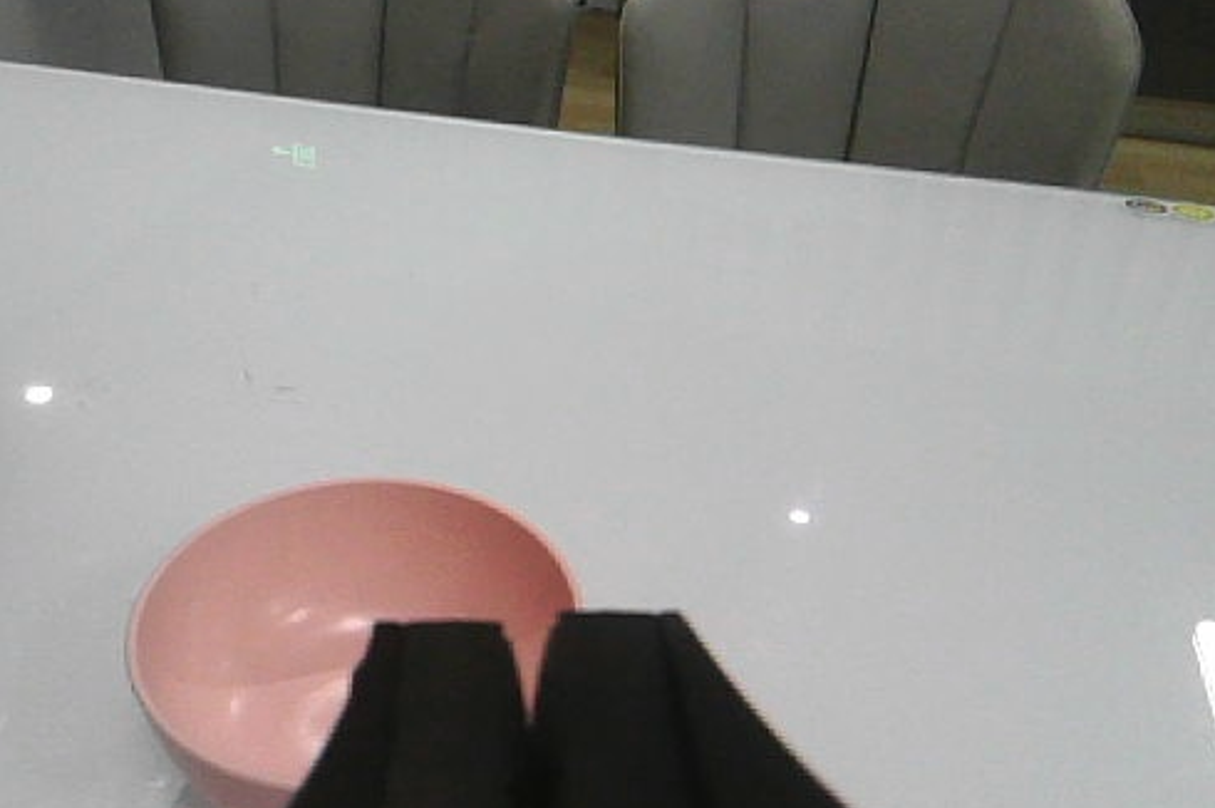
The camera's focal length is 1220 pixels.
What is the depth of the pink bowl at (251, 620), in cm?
37.8
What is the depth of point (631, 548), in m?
0.485
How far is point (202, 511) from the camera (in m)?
0.498
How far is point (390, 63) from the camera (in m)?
1.338
